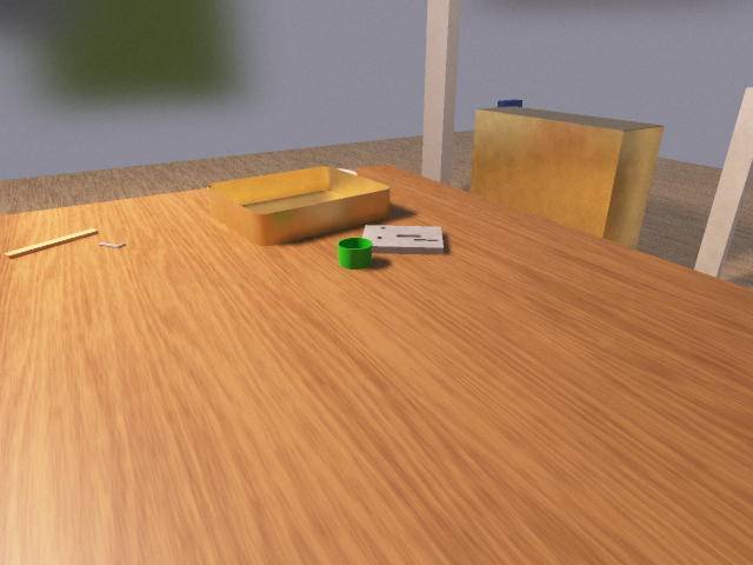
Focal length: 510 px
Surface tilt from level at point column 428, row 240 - 1 degree
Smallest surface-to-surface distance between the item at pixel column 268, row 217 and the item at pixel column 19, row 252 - 9 in
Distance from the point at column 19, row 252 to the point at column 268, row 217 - 17 in
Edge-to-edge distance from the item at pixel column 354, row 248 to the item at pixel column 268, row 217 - 5 in
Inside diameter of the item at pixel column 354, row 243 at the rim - 2 in
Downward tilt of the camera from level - 25 degrees
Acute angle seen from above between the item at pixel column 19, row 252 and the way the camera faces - 34 degrees
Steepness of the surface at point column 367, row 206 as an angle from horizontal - 90 degrees
